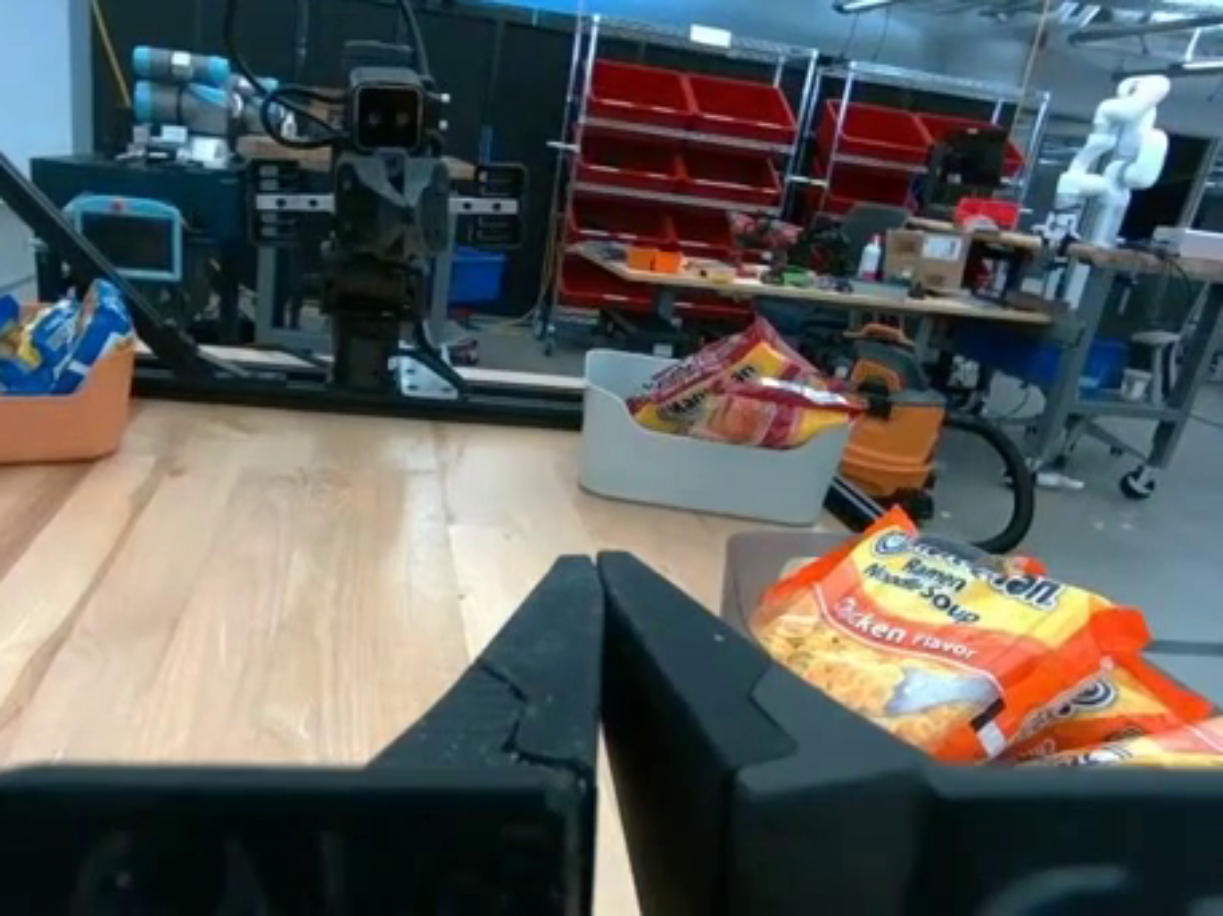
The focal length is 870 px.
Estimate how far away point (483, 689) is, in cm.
6.9
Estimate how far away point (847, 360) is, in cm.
308.4
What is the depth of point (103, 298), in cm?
56.2
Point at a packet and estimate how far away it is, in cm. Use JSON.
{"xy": [948, 646], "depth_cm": 31.5}
